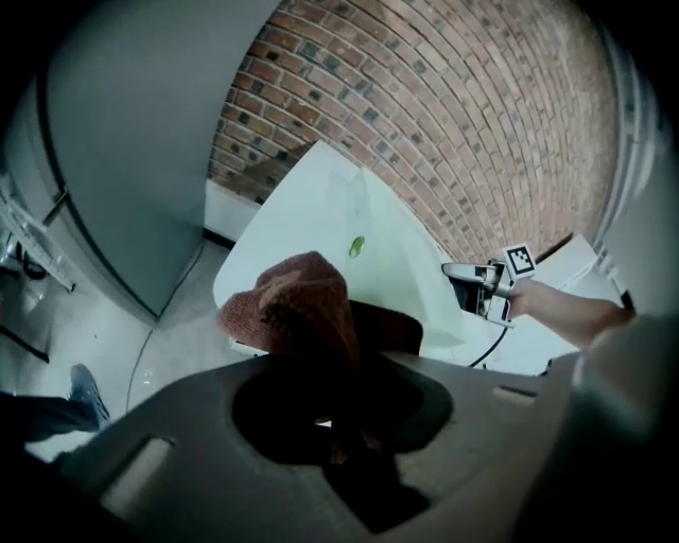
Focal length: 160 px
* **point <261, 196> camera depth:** 64.5 centimetres
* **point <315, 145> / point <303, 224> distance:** 36.4 centimetres
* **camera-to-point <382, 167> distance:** 54.4 centimetres
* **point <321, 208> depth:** 23.6 centimetres
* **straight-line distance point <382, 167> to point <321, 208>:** 46.7 centimetres
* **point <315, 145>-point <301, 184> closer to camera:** point <301, 184>
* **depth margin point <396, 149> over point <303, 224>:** 29.4 centimetres
